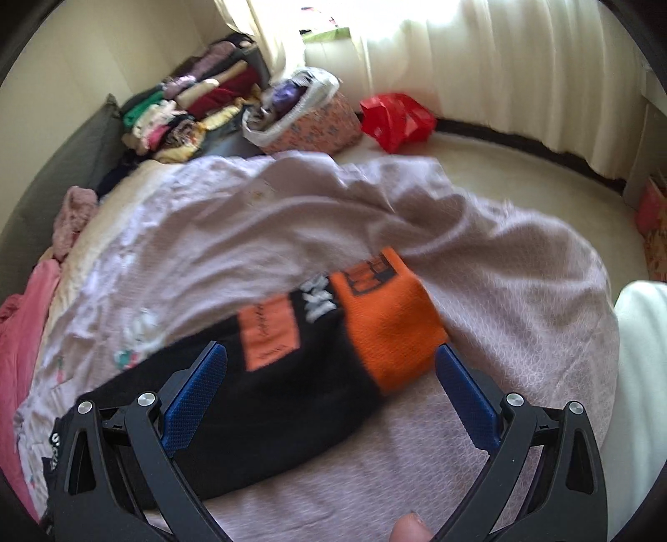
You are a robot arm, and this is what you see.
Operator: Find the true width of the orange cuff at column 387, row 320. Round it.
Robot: 5 cm
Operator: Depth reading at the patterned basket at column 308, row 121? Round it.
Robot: 106 cm
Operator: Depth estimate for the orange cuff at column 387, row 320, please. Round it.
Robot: 13 cm
